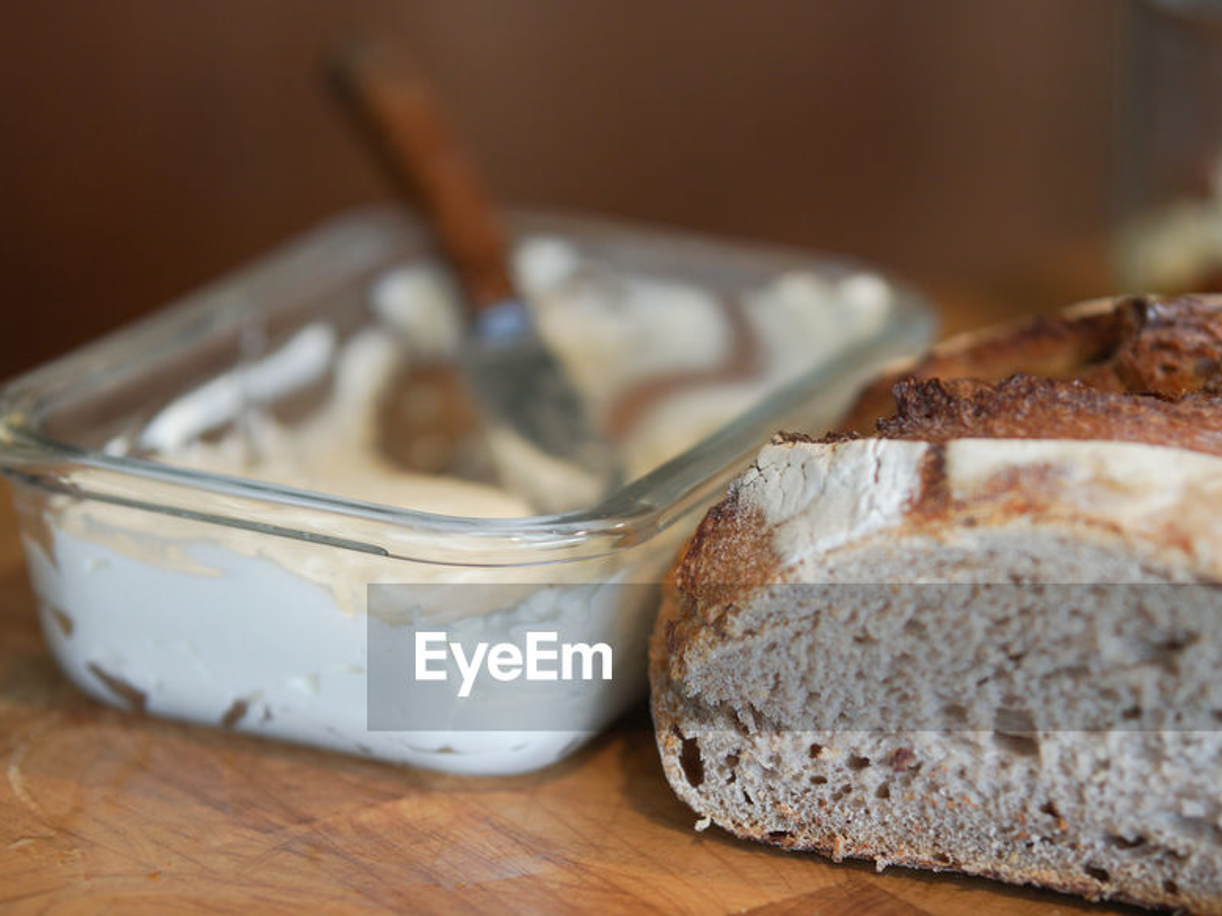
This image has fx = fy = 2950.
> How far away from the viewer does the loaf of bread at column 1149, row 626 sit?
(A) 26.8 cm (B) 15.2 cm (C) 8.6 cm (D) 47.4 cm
D
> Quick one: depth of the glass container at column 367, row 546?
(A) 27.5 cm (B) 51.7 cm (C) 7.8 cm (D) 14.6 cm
B
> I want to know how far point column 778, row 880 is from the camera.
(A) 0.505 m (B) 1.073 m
A
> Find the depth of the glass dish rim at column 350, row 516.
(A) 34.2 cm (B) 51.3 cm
B
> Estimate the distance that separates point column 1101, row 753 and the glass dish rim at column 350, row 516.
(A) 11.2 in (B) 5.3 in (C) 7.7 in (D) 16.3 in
B
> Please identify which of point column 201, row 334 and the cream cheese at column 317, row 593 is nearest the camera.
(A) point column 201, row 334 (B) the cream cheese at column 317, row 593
B
